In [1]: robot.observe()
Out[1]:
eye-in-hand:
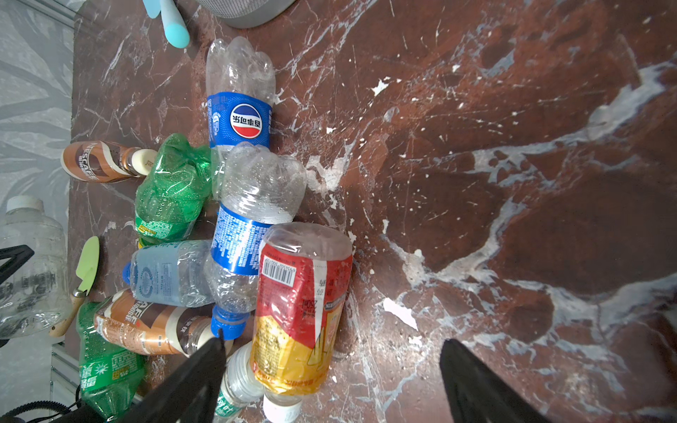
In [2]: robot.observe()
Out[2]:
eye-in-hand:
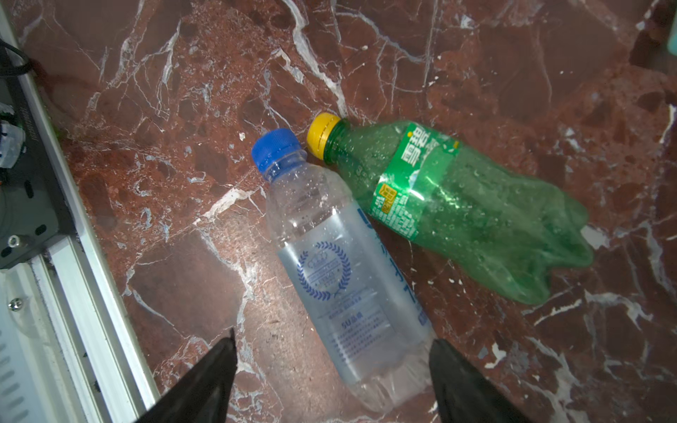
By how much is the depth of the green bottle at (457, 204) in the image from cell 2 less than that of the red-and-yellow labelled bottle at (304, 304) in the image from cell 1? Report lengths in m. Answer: 0.03 meters
